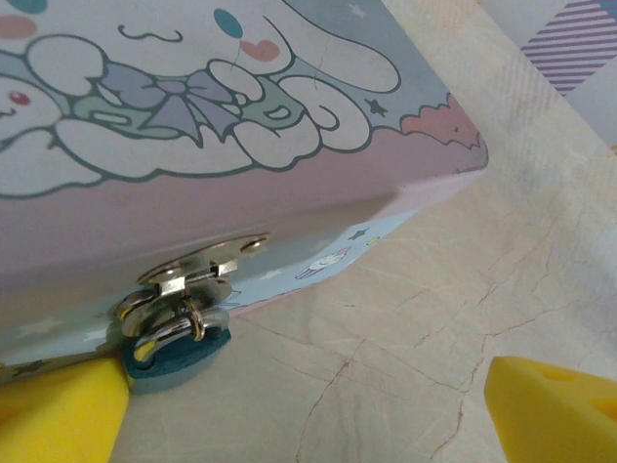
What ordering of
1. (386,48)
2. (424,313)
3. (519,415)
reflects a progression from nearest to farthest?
1. (519,415)
2. (386,48)
3. (424,313)

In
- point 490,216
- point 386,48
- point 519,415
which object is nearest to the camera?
point 519,415

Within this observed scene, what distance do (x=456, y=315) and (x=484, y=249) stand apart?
0.188 feet

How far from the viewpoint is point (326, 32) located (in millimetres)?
92

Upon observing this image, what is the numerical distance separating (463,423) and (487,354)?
0.039 m

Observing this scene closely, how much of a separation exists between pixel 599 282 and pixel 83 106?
31.8 cm

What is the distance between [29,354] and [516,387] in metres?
0.096

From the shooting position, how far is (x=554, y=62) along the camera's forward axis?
0.507 meters

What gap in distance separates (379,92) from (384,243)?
99 mm

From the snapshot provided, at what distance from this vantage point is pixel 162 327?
79mm

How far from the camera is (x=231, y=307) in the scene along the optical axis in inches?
4.57

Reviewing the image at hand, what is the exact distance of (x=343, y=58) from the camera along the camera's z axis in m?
0.090

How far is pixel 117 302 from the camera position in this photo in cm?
6.4

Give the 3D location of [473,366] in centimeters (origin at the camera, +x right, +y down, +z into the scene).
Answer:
(7.2, 5.9, 16.7)

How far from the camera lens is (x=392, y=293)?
0.166m

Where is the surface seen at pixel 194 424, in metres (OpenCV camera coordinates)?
(-0.032, 0.054, 0.105)

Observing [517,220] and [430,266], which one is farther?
[517,220]

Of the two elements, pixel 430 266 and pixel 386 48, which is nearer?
pixel 386 48

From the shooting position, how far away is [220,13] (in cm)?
7.7

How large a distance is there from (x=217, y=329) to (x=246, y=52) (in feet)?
0.213

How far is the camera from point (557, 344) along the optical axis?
0.205 metres

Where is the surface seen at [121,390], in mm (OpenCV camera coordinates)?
(-45, 38, 91)
